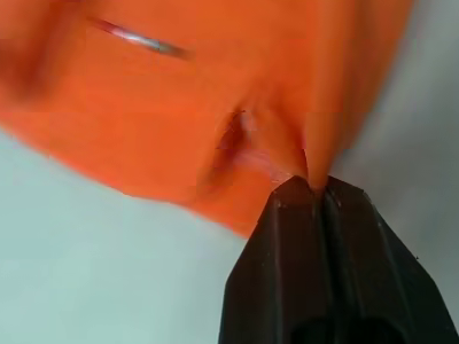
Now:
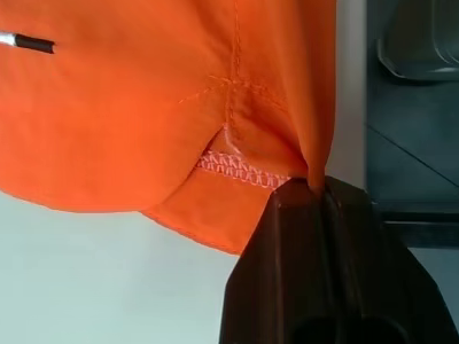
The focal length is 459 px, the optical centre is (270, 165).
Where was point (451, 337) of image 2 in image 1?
on the gripper
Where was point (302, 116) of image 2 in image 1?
moved
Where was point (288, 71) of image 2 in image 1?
moved
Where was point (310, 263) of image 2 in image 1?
on the gripper
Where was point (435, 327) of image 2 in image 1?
on the gripper
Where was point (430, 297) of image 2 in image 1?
on the gripper
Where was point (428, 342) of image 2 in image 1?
on the gripper
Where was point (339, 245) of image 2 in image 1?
on the gripper
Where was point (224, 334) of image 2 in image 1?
on the gripper
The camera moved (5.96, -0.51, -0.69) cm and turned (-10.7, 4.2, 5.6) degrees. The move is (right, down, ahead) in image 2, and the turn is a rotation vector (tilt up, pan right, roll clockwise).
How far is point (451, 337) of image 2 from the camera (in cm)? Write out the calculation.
In image 1: it moves with the camera, so can't triangulate
Estimated depth ≈ 6.3 cm
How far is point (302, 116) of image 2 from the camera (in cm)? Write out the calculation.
In image 1: it moved, so can't triangulate
Estimated depth ≈ 8.9 cm
